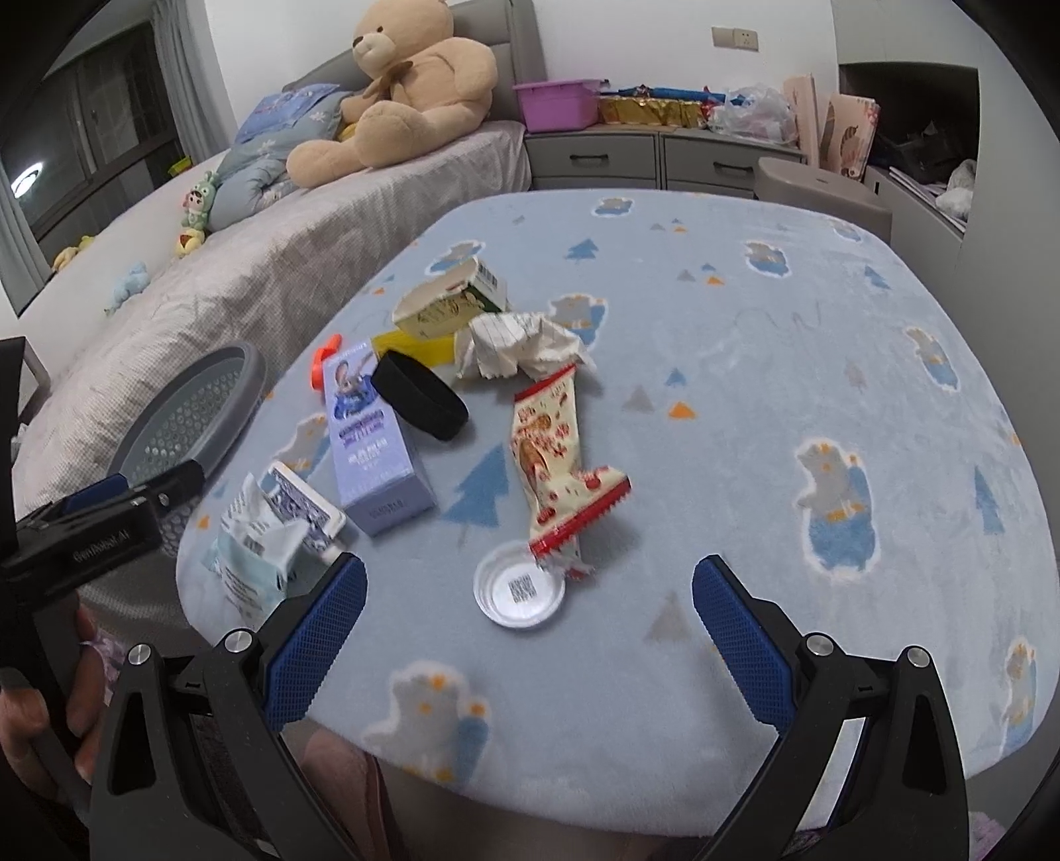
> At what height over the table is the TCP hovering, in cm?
about 5.6 cm
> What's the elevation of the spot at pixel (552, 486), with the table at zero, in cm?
about 4.5 cm
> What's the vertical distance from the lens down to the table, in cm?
about 17.7 cm
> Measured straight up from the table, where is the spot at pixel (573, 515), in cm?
about 4.0 cm
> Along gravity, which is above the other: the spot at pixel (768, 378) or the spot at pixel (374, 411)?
the spot at pixel (374, 411)
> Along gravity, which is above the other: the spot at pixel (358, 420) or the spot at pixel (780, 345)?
the spot at pixel (358, 420)
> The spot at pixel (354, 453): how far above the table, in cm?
about 3.2 cm
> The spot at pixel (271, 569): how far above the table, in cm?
about 3.4 cm
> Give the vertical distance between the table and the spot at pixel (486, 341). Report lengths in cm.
about 4.6 cm
